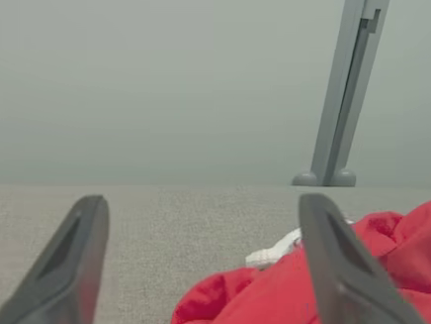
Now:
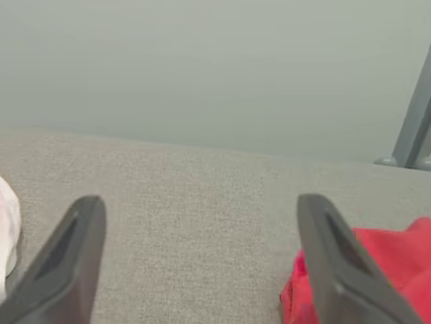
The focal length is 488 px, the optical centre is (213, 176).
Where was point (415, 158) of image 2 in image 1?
[332, 172]
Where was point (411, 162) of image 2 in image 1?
[329, 177]
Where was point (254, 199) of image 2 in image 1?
[154, 238]
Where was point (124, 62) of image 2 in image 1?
[34, 103]
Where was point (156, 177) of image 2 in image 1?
[55, 226]
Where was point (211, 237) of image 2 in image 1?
[105, 284]
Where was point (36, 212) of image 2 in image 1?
out of view
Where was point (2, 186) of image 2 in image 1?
out of view
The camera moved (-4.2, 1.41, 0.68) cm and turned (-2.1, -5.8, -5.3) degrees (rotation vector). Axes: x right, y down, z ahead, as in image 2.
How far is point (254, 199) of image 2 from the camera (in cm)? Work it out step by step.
Match in image 1: (154, 238)
Lens distortion: small
Corrected for the turn = (154, 238) rotated by (2.1, 5.8, 5.3) degrees = (199, 216)
Disparity in x = 199 - 254 = -55 px
Pixels from centre = 199 - 213 = -14 px
Depth = (focal length * move right - pixels from centre * move ahead) / disparity = (488 * (-4.2) - (-14) * 0.68) / (-55) = (-2049.6 - (-9.52)) / (-55) = -2040.08 / (-55) = 37.1 cm
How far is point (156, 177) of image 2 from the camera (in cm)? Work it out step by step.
Match in image 1: (55, 226)
Lens distortion: small
Corrected for the turn = (55, 226) rotated by (2.1, 5.8, 5.3) degrees = (105, 195)
Disparity in x = 105 - 156 = -51 px
Pixels from centre = 105 - 213 = -108 px
Depth = (focal length * move right - pixels from centre * move ahead) / disparity = (488 * (-4.2) - (-108) * 0.68) / (-51) = (-2049.6 - (-73.44)) / (-51) = -1976.16 / (-51) = 38.7 cm
